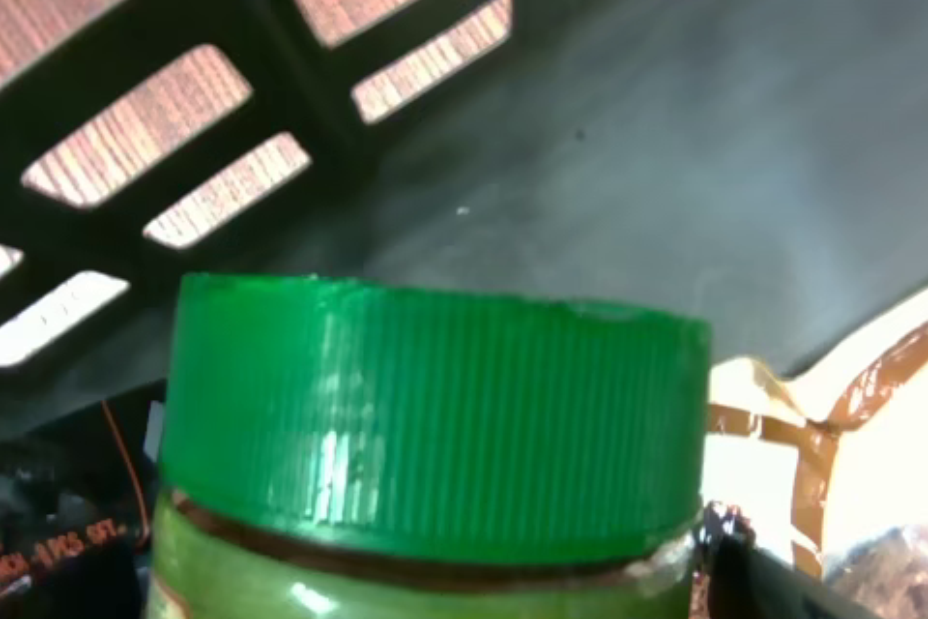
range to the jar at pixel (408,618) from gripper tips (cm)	3.7
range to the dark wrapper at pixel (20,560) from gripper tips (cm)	8.2
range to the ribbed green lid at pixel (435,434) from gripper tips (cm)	4.3
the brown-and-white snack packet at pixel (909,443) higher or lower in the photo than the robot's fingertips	higher
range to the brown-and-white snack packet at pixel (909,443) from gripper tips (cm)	7.6
